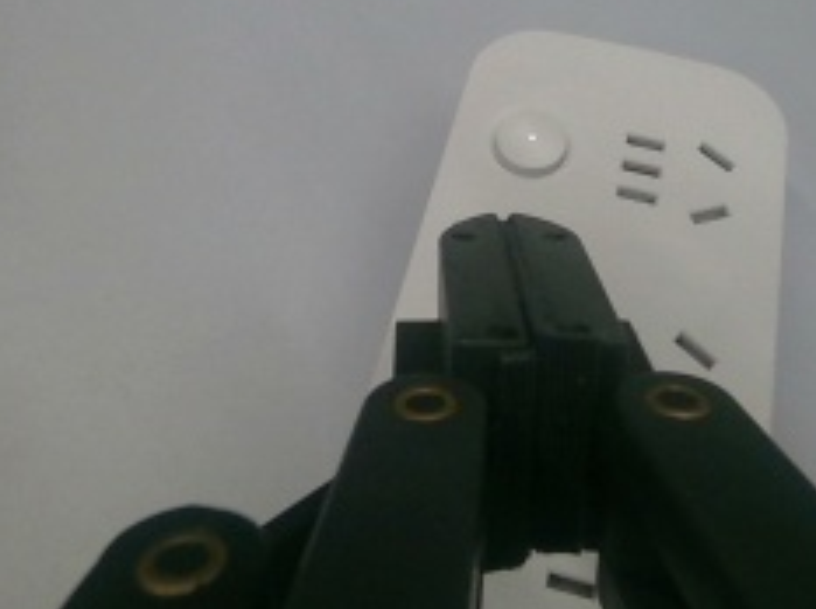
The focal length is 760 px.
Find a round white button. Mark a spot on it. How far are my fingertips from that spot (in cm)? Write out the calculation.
Where the fingertips would meet: pixel (479, 274), depth ~ 11.2 cm
Round white button: pixel (530, 141), depth ~ 15.4 cm
Ahead = object depth - fingertip depth = 15.4 - 11.2 = 4.2 cm
Right of the fingertips ~ 1.4 cm
Down from the fingertips ~ -2.4 cm
Straight-line distance = sqrt(ahead**2 + right**2 + down**2) = sqrt(4.2**2 + 1.4**2 + (-2.4)**2) = 5.0 cm
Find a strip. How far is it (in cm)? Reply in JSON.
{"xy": [730, 246], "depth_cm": 14.4}
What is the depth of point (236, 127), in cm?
19.6
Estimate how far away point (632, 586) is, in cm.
6.7
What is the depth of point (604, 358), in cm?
7.2
